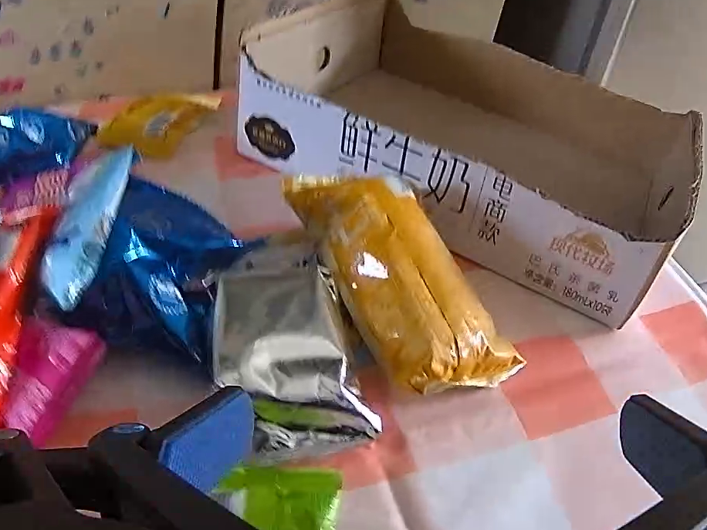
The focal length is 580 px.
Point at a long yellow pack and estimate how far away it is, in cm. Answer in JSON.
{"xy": [424, 325], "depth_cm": 23.8}
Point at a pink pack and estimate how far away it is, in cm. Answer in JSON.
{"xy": [56, 360], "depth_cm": 19.7}
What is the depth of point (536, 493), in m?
0.232
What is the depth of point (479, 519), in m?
0.218
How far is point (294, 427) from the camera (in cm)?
21.1
